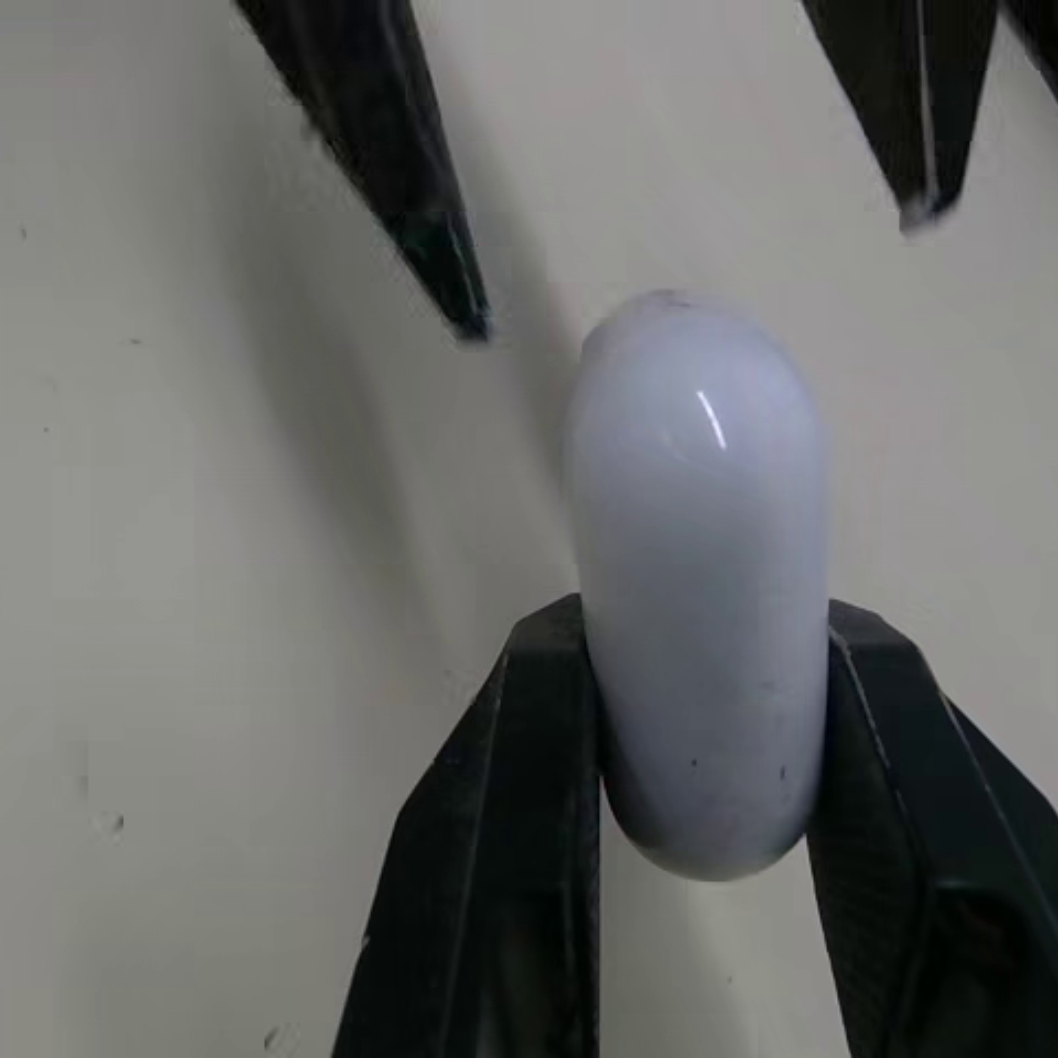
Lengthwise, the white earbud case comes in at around 5cm.
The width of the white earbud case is 2cm.
